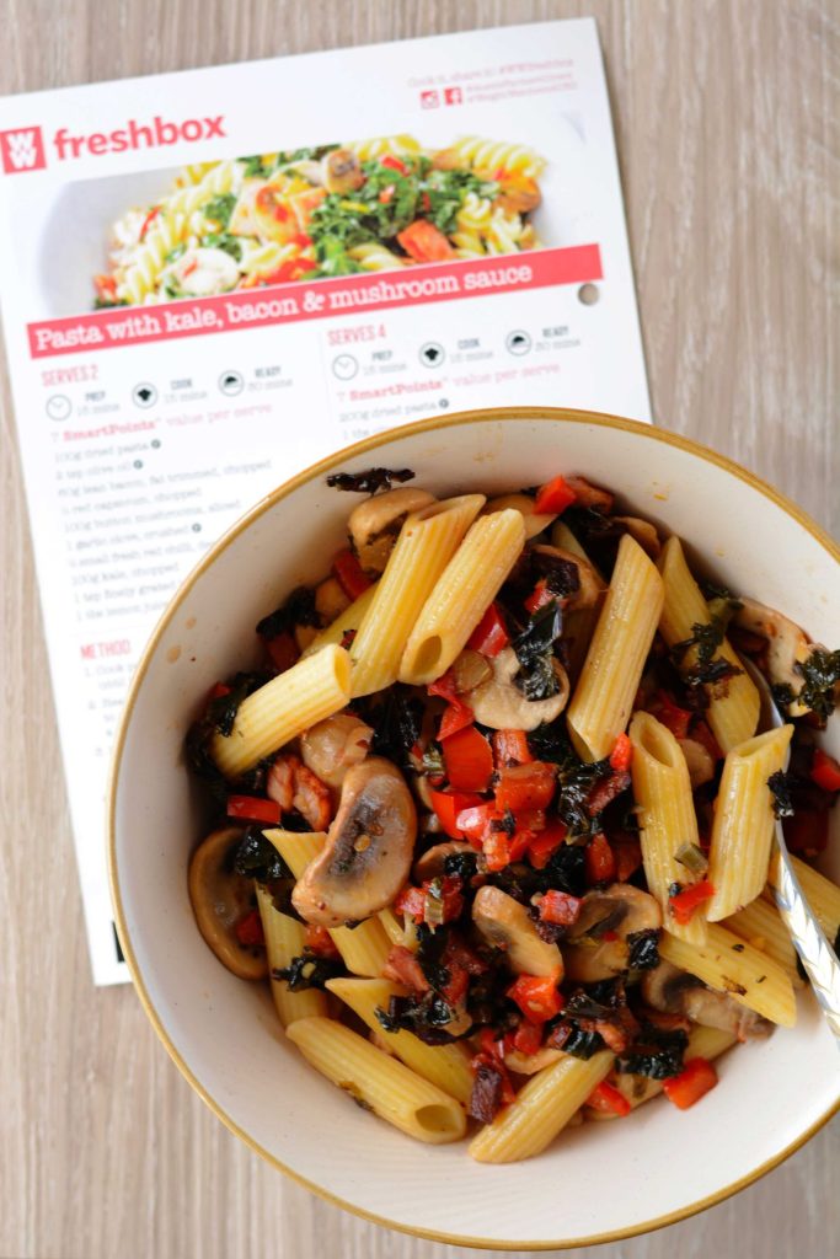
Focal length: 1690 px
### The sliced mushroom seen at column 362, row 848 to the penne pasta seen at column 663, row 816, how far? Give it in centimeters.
6.8 cm

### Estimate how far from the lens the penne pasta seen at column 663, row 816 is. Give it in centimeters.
37.7 cm

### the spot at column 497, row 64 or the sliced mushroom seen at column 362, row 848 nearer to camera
the sliced mushroom seen at column 362, row 848

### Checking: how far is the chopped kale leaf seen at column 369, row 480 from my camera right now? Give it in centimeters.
37.3 cm

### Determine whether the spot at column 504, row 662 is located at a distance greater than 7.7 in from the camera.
yes

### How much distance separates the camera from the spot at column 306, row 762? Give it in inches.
15.5 in

